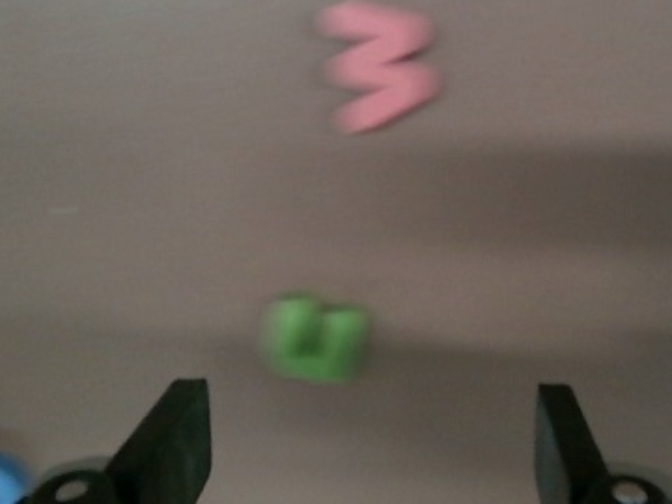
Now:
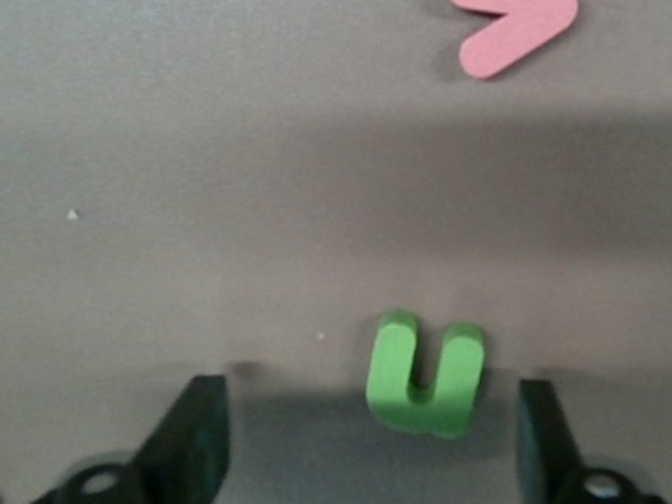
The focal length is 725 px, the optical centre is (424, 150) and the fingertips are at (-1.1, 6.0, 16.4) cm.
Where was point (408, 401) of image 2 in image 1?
[303, 357]
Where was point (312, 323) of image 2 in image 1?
[232, 297]
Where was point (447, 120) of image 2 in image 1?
[335, 158]
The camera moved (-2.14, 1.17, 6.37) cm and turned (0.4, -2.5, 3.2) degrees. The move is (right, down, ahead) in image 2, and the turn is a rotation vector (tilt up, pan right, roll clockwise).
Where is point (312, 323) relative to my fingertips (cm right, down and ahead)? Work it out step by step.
In image 1: (232, 297)
Lens distortion: small
Without the rotation = (232, 297) rotated by (-0.4, 2.5, -3.2) degrees = (274, 310)
Parallax in x = 274 − 312 = -38 px
Pixels from centre = 274 − 424 = -150 px
Depth = (focal length × move right − pixels from centre × move ahead) / parallax = (725 × (-2.14) − (-150) × 6.37) / (-38) = (-1551.5 − (-955.5)) / (-38) = -596 / (-38) = 15.7 cm
Right of the camera = (x − centre x) × depth / focal length = (312 − 424) × 15.7 / 725 = -2.4 cm
Down from the camera = (y − centre y) × depth / focal length = (323 − 150) × 15.7 / 725 = 3.7 cm
From the fingertips = (right, down, depth) − fingertips = (-2.4, 3.7, 15.7) − (-1.1, 6.0, 16.4) = (-1.3, -2.3, -0.7) cm
Between the fingers? no
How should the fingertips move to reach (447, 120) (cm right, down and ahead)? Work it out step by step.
In image 1: (335, 158)
Lens distortion: small
Without the rotation = (335, 158) rotated by (-0.4, 2.5, -3.2) degrees = (368, 167)
Parallax in x = 368 − 447 = -79 px
Pixels from centre = 368 − 424 = -56 px
Depth = (focal length × move right − pixels from centre × move ahead) / parallax = (725 × (-2.14) − (-56) × 6.37) / (-79) = (-1551.5 − (-356.72)) / (-79) = -1194.78 / (-79) = 15.1 cm
Right of the camera = (x − centre x) × depth / focal length = (447 − 424) × 15.1 / 725 = 0.5 cm
Down from the camera = (y − centre y) × depth / focal length = (120 − 150) × 15.1 / 725 = -0.6 cm
From the fingertips = (right, down, depth) − fingertips = (0.5, -0.6, 15.1) − (-1.1, 6.0, 16.4) = (1.6, -6.6, -1.3) cm
Between the fingers? no
